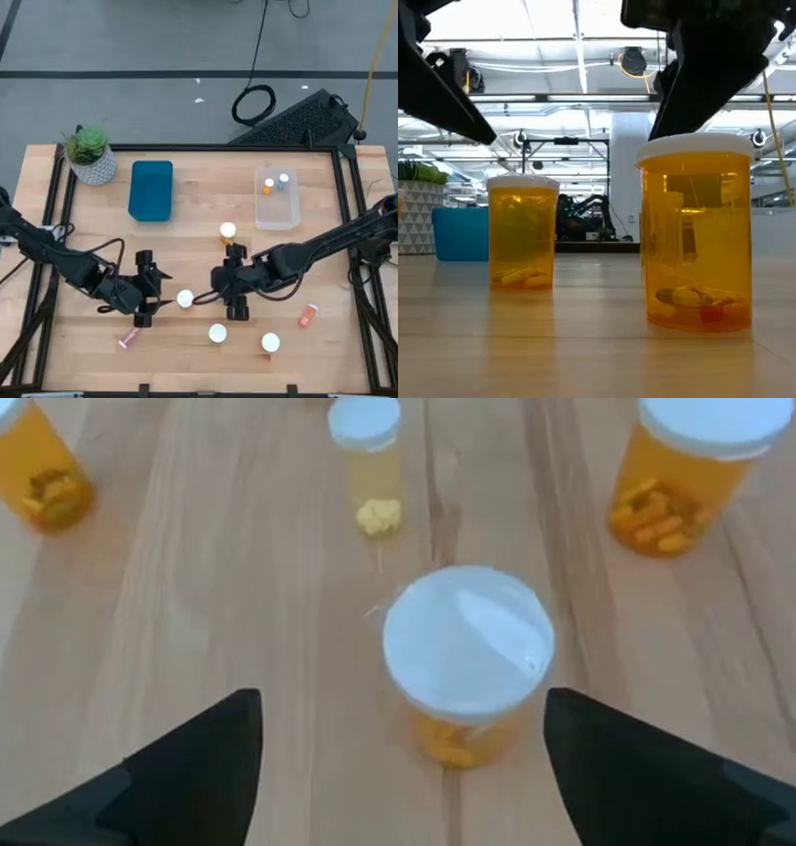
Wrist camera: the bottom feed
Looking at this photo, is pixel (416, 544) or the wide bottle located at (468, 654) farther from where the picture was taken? pixel (416, 544)
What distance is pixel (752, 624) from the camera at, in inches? 8.8 inches
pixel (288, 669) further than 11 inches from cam no
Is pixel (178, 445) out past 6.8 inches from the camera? yes
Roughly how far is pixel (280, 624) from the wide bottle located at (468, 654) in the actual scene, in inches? 4.2 inches
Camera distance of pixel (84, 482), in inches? 10.6 inches
